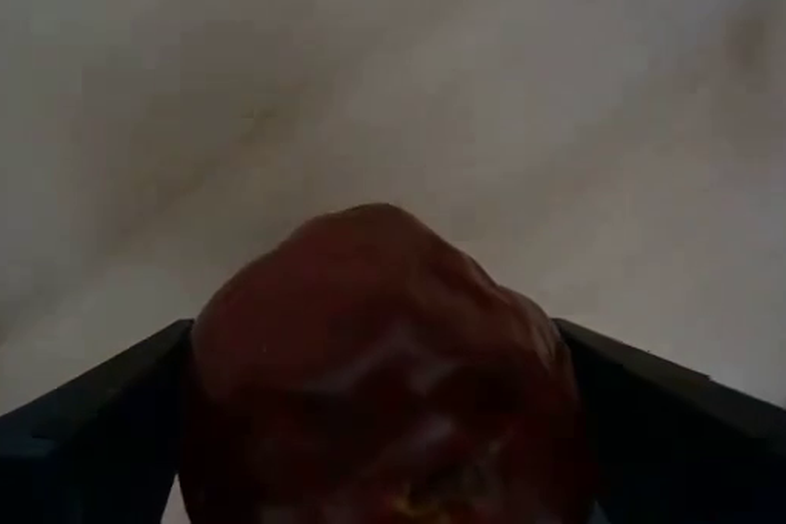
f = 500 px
distance gripper fingertips→the dark maroon round fruit located at (383, 372)? Give it in mm. Roughly is fine.
Around 43 millimeters
